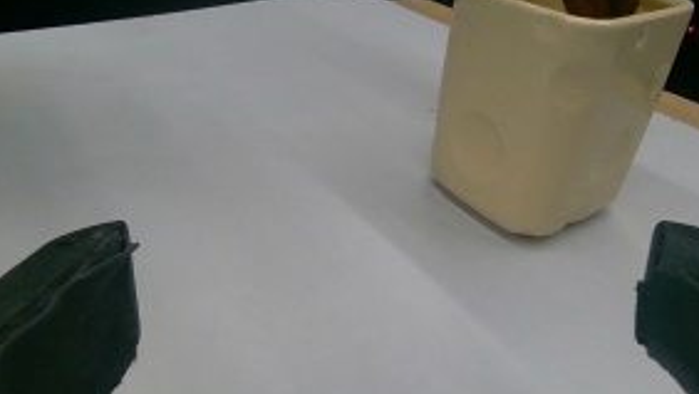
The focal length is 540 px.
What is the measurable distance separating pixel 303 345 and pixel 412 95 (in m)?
0.25

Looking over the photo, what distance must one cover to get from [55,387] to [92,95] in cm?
35.3

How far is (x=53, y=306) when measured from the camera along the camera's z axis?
66 millimetres

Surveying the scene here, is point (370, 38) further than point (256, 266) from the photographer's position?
Yes

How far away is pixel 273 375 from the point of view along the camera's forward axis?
0.645ft

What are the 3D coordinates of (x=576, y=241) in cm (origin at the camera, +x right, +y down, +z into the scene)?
(11.3, 2.2, 26.9)

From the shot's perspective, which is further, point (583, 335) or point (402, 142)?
point (402, 142)

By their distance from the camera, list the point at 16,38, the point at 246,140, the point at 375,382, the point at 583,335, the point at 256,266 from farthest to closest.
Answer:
the point at 16,38 > the point at 246,140 > the point at 256,266 > the point at 583,335 > the point at 375,382

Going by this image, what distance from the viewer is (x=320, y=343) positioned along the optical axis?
0.21 m

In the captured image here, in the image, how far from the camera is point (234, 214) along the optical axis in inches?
10.82

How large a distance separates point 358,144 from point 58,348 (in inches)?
11.00

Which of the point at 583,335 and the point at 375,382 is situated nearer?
the point at 375,382

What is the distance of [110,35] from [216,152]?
224 millimetres

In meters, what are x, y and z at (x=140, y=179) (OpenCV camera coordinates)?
(-0.116, -0.009, 0.295)

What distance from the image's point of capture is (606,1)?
23.0 centimetres

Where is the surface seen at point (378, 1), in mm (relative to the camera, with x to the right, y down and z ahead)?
(31, -217, 600)

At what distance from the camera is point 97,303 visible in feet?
0.25

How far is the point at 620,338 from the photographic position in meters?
0.22

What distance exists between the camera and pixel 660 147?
0.36 meters

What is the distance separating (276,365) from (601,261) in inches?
6.38

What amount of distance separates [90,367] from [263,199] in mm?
215

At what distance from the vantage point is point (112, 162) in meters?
0.31

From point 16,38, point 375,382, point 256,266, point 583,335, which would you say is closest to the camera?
point 375,382
